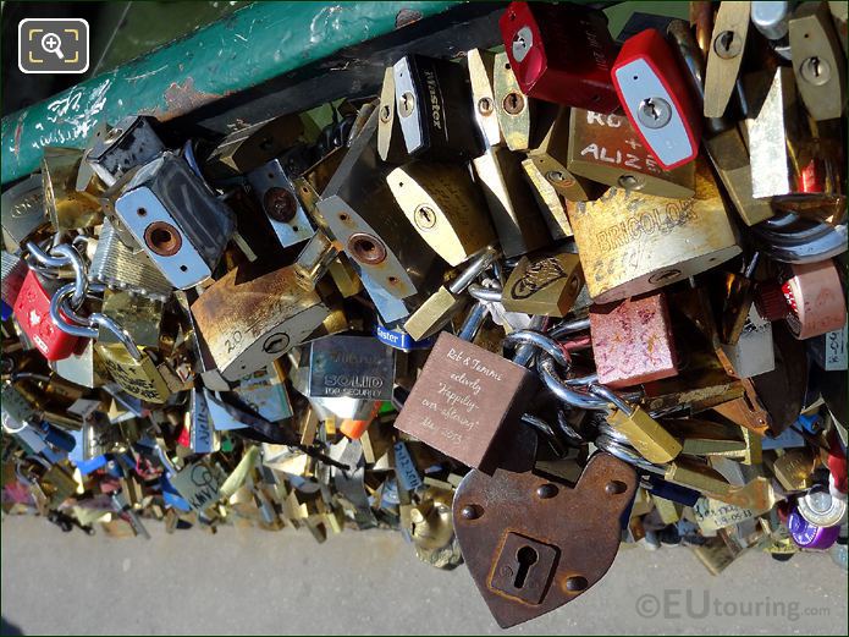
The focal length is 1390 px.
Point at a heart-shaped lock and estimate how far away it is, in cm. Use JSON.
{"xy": [541, 533], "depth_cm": 51.4}
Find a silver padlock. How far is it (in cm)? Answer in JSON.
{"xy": [175, 219], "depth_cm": 52.2}
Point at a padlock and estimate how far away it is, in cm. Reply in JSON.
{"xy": [374, 221], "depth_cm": 49.1}
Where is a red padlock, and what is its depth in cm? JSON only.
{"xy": [657, 99], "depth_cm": 43.0}
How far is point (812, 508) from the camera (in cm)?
56.7
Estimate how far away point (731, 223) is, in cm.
44.1
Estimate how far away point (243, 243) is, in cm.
55.3
